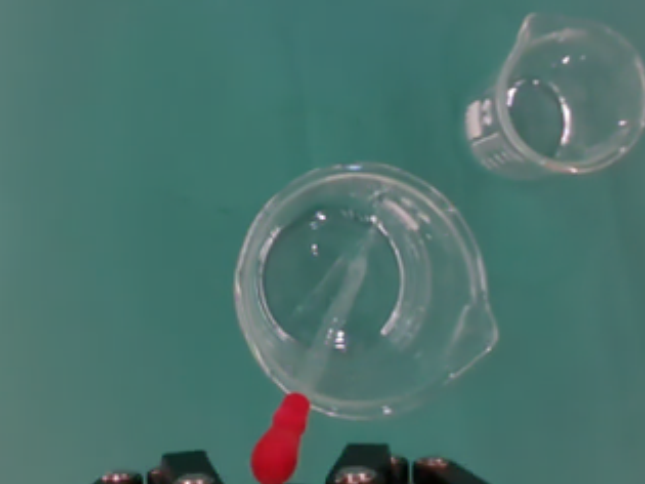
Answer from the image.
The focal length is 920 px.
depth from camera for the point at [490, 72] 16.9 inches.
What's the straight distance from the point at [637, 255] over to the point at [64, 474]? 11.0 inches.
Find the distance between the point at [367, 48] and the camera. 16.7 inches.
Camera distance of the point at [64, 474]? 16.3 inches.
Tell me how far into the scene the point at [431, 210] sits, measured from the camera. 16.8 inches.
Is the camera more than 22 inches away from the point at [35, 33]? No.
